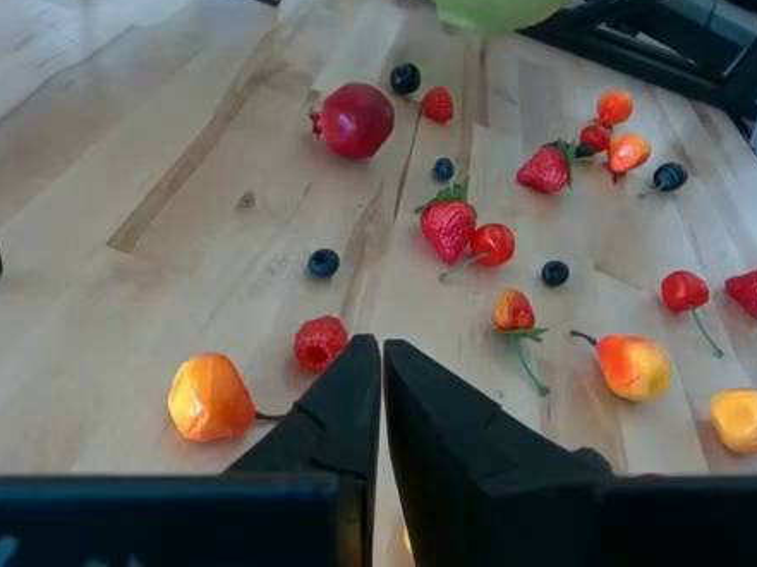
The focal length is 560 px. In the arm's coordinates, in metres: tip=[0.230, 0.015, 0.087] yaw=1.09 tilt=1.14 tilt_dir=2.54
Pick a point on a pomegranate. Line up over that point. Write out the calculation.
Pomegranate: at (354, 119)
Spot straight below the gripper: (271, 559)
Gap right in the picture ≈ 0.029 m
Gap up in the picture ≈ 0.255 m
Picture right, in the arm's axes = (cos(yaw), sin(yaw)) = (cos(1.09), sin(1.09)) = (0.462, 0.887)
Picture up, in the arm's axes = (-sin(yaw), cos(yaw)) = (-0.887, 0.462)
Move = gap right × picture right + gap up × picture up = 0.029 × (0.462, 0.887) + 0.255 × (-0.887, 0.462) = (-0.213, 0.144) m
Target = tip + move = (0.230, 0.015) + (-0.213, 0.144) = (0.017, 0.159) m
Distance to move = √((-0.213)² + 0.144²) = 0.257 m
Lined up already (within 0.02 m)? 0.257 ≥ 0.02, so no
